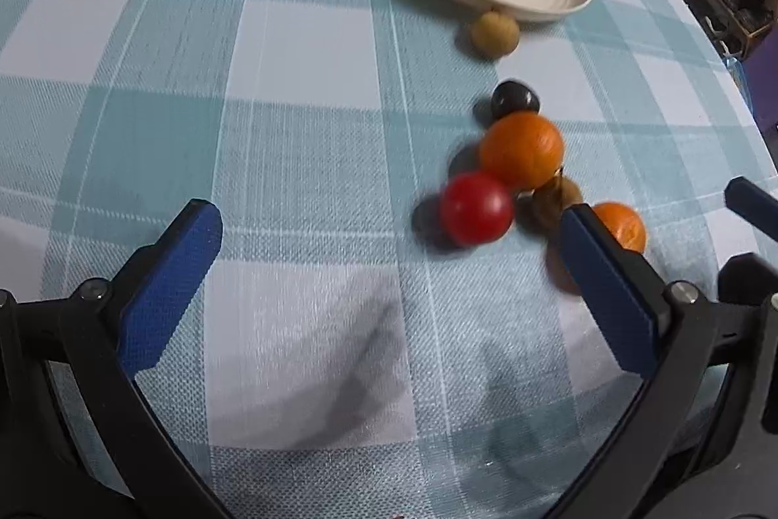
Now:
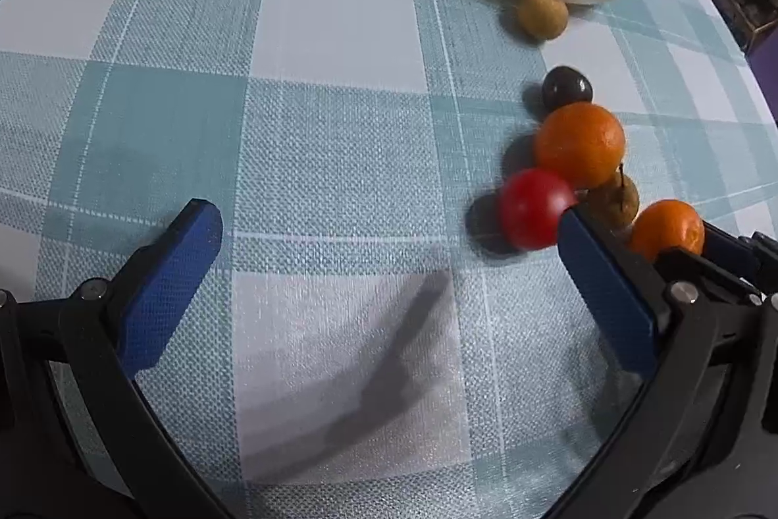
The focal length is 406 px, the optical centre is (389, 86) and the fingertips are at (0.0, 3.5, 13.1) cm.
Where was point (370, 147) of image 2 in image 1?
[327, 155]
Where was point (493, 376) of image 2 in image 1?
[438, 361]
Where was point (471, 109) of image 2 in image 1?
[421, 122]
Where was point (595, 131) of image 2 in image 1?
[528, 137]
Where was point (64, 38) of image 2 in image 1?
[69, 65]
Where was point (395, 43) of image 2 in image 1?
[353, 66]
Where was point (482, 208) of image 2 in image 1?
[426, 208]
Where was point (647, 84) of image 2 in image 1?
[607, 94]
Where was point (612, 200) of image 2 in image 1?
[553, 202]
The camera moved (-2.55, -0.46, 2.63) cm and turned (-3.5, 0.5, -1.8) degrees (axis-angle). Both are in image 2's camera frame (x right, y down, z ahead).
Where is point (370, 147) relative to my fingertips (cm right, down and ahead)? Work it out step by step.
Match in image 1: (327, 155)
Lens distortion: small
Without the rotation = (327, 155) rotated by (3.5, -0.5, 1.8) degrees = (322, 128)
Disparity in x = 322 - 370 = -48 px
Pixels from centre = 322 - 389 = -67 px
Depth = (focal length * move right - pixels from centre * move ahead) / disparity = (406 * (-2.55) - (-67) * 2.63) / (-48) = (-1035.3 - (-176.21)) / (-48) = -859.09 / (-48) = 17.9 cm
Right of the camera = (x - centre x) * depth / focal length = (370 - 389) * 17.9 / 406 = -0.8 cm
Down from the camera = (y - centre y) * depth / focal length = (147 - 86) * 17.9 / 406 = 2.7 cm
Offset = (right, down, depth) - fingertips = (-0.8, 2.7, 17.9) - (0.0, 3.5, 13.1) = (-0.8, -0.8, 4.8) cm
Between the fingers? no
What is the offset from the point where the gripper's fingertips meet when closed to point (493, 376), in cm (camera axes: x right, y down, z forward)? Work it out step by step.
Match in image 1: (438, 361)
Lens distortion: too large to triangulate
Depth: about 12.7 cm
Right of the camera: about 4.1 cm
Down from the camera: about 11.5 cm
Offset = (right, down, depth) - fingertips = (4.1, 11.5, 12.7) - (0.0, 3.5, 13.1) = (4.1, 8.0, -0.4) cm
Between the fingers? no
